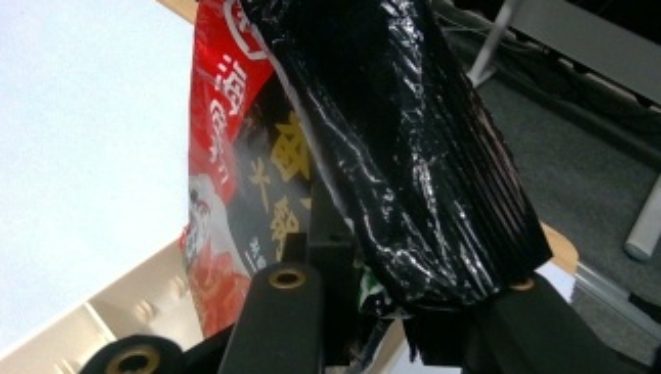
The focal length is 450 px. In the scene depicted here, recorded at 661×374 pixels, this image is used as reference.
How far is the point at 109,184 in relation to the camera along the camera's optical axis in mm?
347

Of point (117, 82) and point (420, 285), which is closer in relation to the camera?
point (420, 285)

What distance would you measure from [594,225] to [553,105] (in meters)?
0.590

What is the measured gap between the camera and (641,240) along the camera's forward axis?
1.276m

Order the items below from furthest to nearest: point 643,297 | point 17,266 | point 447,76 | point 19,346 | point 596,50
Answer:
point 596,50, point 643,297, point 17,266, point 19,346, point 447,76

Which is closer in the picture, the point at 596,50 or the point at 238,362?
the point at 238,362

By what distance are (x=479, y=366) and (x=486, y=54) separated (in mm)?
1699

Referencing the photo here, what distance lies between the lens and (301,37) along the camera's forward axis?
0.263ft

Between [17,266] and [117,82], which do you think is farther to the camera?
[117,82]

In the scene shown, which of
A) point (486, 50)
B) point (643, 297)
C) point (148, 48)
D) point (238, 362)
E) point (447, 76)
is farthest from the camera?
point (486, 50)

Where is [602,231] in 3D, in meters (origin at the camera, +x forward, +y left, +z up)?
(1.326, -0.816, -0.135)

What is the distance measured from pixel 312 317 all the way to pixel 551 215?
56.38 inches

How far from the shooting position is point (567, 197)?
1395 millimetres

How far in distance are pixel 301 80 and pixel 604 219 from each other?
1542 mm

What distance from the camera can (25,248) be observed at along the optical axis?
301 millimetres

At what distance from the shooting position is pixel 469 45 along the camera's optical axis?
1.878m

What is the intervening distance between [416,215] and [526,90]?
1.891 meters

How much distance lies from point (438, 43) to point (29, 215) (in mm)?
338

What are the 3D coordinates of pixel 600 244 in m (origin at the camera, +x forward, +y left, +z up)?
(1.292, -0.789, -0.167)

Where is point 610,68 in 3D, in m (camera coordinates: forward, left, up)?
(1.421, -0.900, 0.381)

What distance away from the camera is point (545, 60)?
1.931 meters

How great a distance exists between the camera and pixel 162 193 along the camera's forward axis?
35.2 centimetres

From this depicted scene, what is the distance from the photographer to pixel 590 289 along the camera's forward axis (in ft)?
3.851
